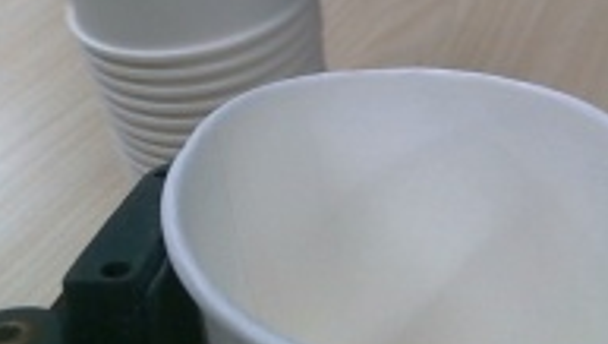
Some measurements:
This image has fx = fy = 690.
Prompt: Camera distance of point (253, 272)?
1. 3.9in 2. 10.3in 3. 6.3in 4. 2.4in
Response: 1

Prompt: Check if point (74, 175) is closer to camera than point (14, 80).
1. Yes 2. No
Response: 1

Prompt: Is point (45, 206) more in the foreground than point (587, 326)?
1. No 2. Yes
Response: 1

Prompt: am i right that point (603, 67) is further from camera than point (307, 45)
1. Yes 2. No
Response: 1

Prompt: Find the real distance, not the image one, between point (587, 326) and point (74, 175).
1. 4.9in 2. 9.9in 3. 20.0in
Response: 2

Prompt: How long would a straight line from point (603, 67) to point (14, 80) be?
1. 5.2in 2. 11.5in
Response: 2

